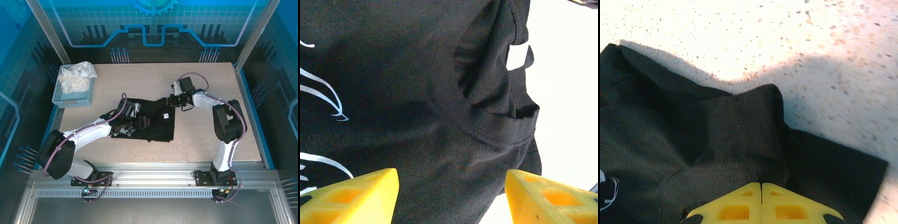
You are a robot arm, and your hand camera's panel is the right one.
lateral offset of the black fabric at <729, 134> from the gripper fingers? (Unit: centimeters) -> Probably 2.3 centimeters to the left.
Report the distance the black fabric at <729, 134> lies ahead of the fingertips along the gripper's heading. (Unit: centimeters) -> 5.1 centimeters ahead.
